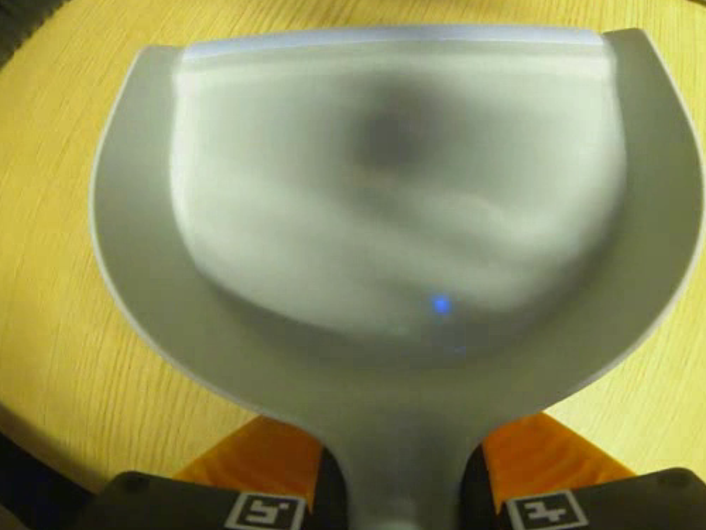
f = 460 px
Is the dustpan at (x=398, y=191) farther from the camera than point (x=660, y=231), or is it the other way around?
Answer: The farther one is the dustpan at (x=398, y=191).
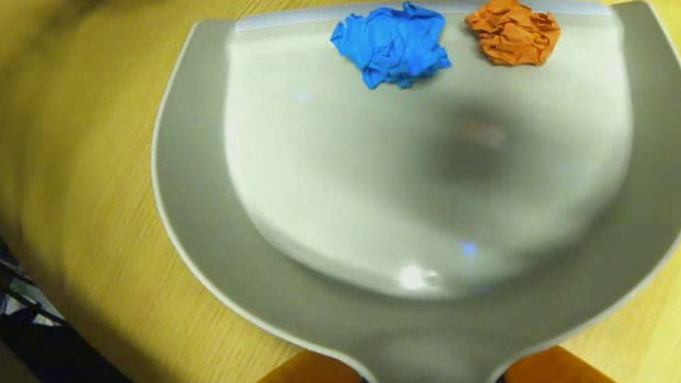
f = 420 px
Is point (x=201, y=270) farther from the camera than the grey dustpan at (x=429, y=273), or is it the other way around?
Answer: The farther one is the grey dustpan at (x=429, y=273).
